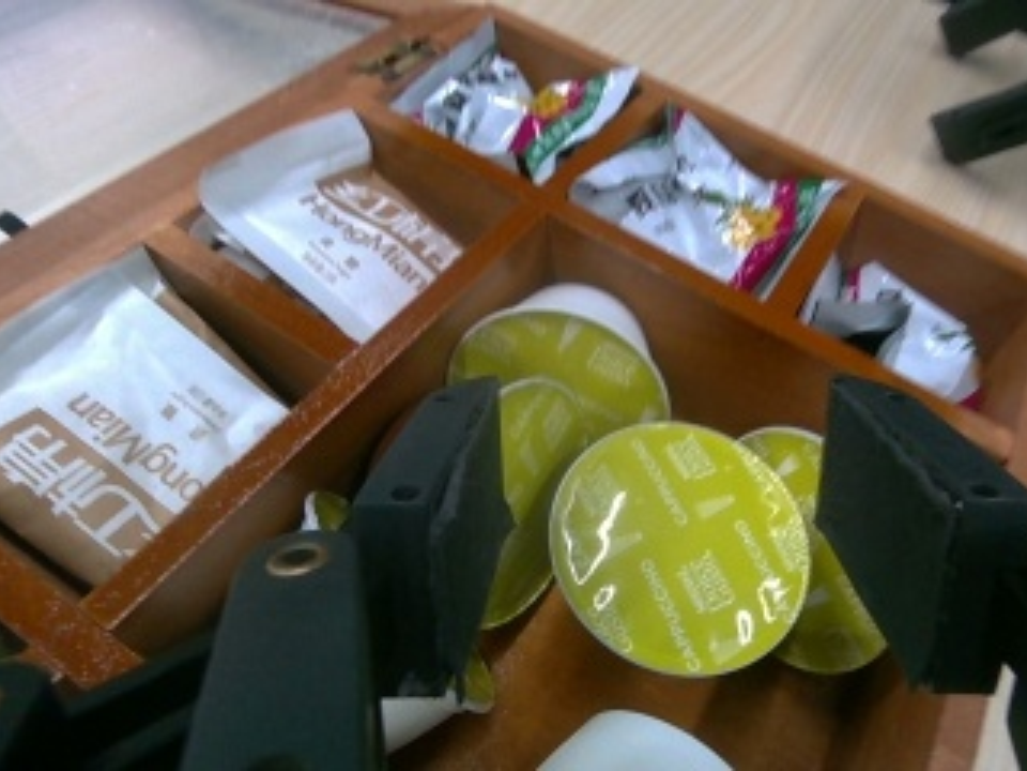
Teleop here, how wide is the yellow-green foil lid marked CAPPUCCINO at (678,541) so I can set the jaws? Roughly is fine. -> My estimate is 52 millimeters.
